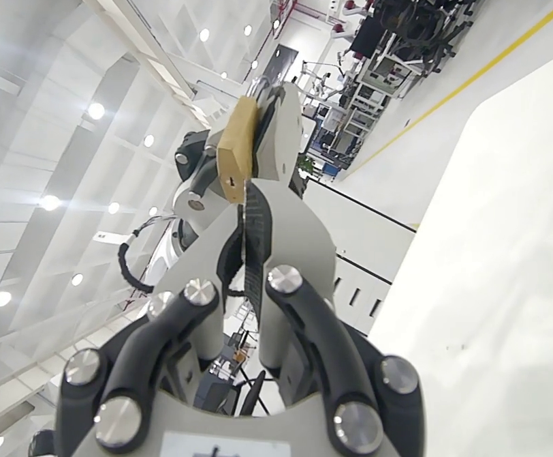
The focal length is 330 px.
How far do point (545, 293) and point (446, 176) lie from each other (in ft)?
1.022

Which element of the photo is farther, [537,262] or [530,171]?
[530,171]

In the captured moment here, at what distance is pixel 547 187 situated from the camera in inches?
12.67

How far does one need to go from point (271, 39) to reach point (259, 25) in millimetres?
473

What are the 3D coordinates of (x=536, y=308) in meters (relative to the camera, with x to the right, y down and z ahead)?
(0.200, 0.061, 0.279)

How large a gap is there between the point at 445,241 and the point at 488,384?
21.5cm

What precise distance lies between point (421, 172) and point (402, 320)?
293.2 cm

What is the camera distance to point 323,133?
263.86 inches

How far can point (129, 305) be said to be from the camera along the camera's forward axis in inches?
290.51

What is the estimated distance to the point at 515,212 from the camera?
13.93 inches

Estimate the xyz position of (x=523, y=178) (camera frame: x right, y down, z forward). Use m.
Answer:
(0.254, -0.053, 0.363)

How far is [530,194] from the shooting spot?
1.123ft

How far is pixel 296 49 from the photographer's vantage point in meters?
6.721

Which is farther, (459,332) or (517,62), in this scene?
(517,62)

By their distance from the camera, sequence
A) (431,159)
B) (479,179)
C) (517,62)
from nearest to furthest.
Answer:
(479,179)
(517,62)
(431,159)

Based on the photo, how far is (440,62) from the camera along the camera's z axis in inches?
169.31

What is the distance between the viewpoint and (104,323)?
7012 mm

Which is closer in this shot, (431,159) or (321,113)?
(431,159)

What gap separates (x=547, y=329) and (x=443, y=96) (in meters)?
3.938

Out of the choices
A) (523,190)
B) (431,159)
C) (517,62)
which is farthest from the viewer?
(431,159)

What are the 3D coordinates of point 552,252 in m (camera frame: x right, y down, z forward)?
(0.220, 0.018, 0.286)

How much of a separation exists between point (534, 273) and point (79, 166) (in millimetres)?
5206

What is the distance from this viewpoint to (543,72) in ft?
1.314
